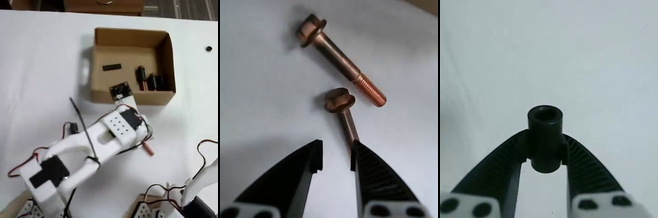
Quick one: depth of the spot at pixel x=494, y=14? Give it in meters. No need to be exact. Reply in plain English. Somewhere near 0.27 metres.
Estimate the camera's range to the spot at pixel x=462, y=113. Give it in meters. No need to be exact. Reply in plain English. The camera is 0.25 metres from the spot at pixel x=462, y=113.
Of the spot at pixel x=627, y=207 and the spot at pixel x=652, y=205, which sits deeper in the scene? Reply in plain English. The spot at pixel x=652, y=205 is further away.
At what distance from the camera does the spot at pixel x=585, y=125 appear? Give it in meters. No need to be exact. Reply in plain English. 0.27 metres, roughly.
